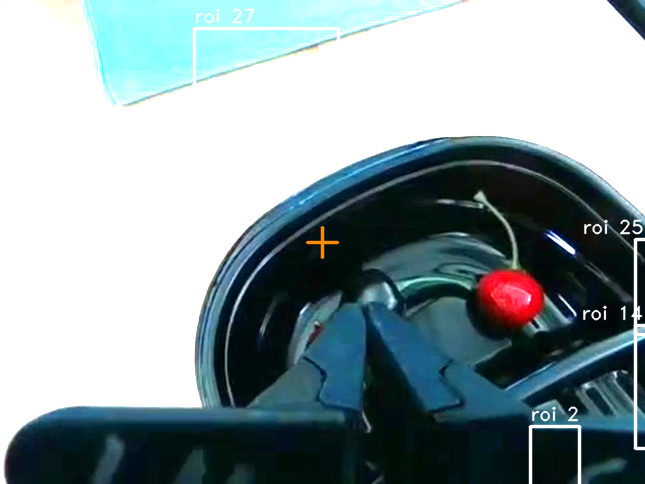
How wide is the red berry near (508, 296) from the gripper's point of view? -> Looks like 25 mm.
